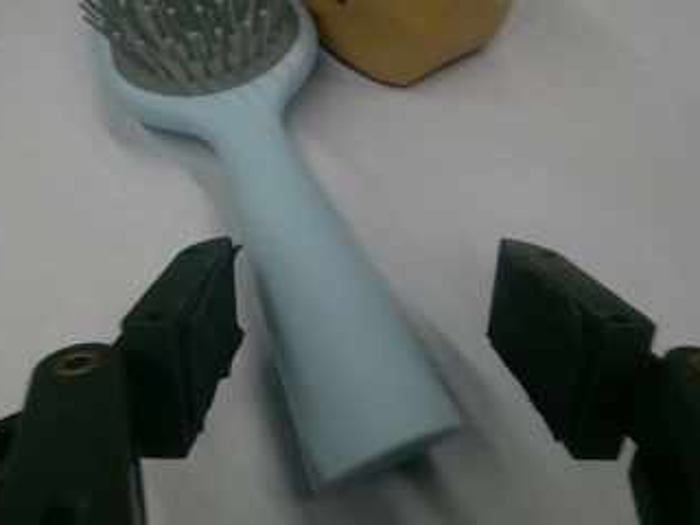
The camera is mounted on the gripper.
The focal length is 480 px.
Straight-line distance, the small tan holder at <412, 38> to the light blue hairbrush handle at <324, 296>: 10 cm.
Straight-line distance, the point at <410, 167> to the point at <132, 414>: 11 cm.
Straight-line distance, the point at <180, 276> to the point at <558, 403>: 7 cm.
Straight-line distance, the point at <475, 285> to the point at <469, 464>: 5 cm.
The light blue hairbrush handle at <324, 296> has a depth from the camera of 10 cm.
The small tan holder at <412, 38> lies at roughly 15 cm from the camera.
